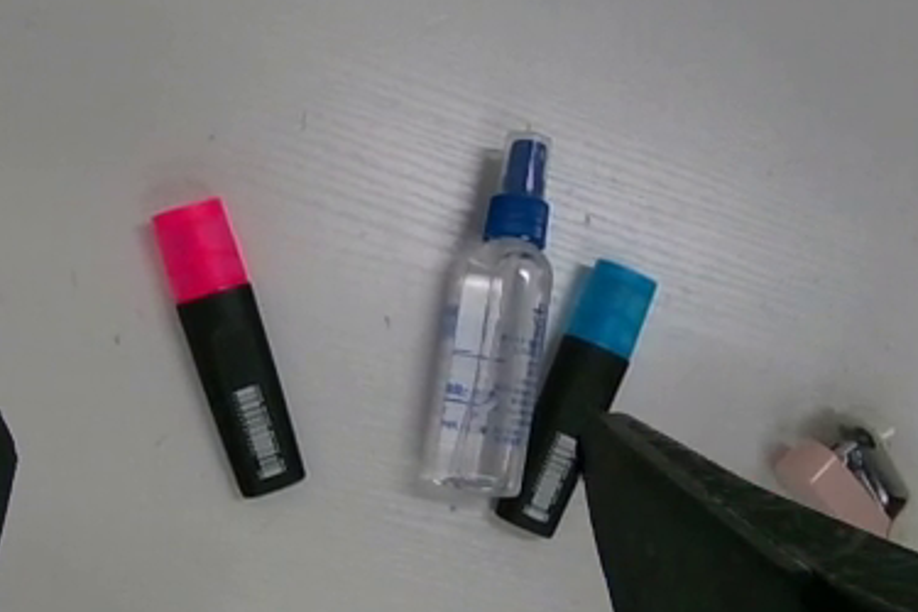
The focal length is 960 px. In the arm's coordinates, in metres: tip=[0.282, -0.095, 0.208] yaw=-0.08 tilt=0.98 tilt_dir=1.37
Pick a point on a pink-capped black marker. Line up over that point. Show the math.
Pink-capped black marker: pixel (219, 314)
Where the gripper would land: (224, 418)
Gap right in the image ≈ -0.002 m
Gap up in the image ≈ 0.036 m
Image right, in the arm's axes = (cos(yaw), sin(yaw)) = (cos(-0.08), sin(-0.08)) = (0.997, -0.080)
Image up, in the arm's axes = (-sin(yaw), cos(yaw)) = (0.080, 0.997)
Move = gap right · image right + gap up · image up = -0.002 · (0.997, -0.080) + 0.036 · (0.080, 0.997) = (0.001, 0.036) m
Target = tip + move = (0.282, -0.095) + (0.001, 0.036) = (0.283, -0.059) m
Distance to move = √(0.001² + 0.036²) = 0.036 m
Lined up to begin with (within 0.02 m)? 0.036 ≥ 0.02, so no
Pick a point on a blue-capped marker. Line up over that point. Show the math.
Blue-capped marker: pixel (588, 368)
Where the gripper would land: (224, 418)
Gap right in the image ≈ 0.134 m
Gap up in the image ≈ 0.018 m
Image right, in the arm's axes = (cos(yaw), sin(yaw)) = (cos(-0.08), sin(-0.08)) = (0.997, -0.080)
Image up, in the arm's axes = (-sin(yaw), cos(yaw)) = (0.080, 0.997)
Move = gap right · image right + gap up · image up = 0.134 · (0.997, -0.080) + 0.018 · (0.080, 0.997) = (0.135, 0.007) m
Target = tip + move = (0.282, -0.095) + (0.135, 0.007) = (0.417, -0.088) m
Distance to move = √(0.135² + 0.007²) = 0.135 m
Lined up to begin with (within 0.02 m)? 0.135 ≥ 0.02, so no
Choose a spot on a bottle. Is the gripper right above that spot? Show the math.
Bottle: pixel (498, 312)
Where the gripper would land: (224, 418)
Gap right in the image ≈ 0.097 m
Gap up in the image ≈ 0.038 m
Image right, in the arm's axes = (cos(yaw), sin(yaw)) = (cos(-0.08), sin(-0.08)) = (0.997, -0.080)
Image up, in the arm's axes = (-sin(yaw), cos(yaw)) = (0.080, 0.997)
Move = gap right · image right + gap up · image up = 0.097 · (0.997, -0.080) + 0.038 · (0.080, 0.997) = (0.100, 0.030) m
Target = tip + move = (0.282, -0.095) + (0.100, 0.030) = (0.382, -0.065) m
Distance to move = √(0.100² + 0.030²) = 0.104 m
Lined up (within 0.02 m)? 0.104 ≥ 0.02, so no
